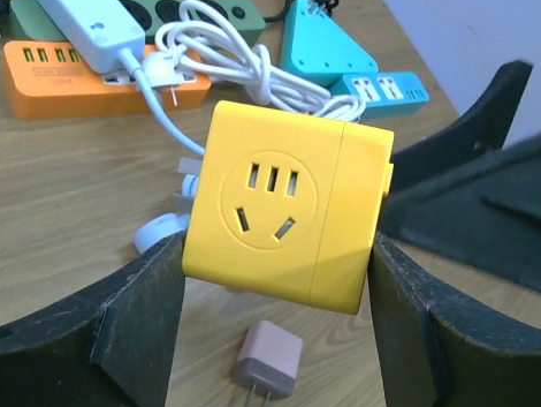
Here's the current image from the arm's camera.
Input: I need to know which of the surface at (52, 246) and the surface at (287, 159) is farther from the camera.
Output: The surface at (52, 246).
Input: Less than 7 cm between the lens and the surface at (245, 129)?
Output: No.
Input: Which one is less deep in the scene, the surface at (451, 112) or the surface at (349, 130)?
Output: The surface at (349, 130).
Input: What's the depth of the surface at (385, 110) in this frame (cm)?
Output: Around 55.9 cm.
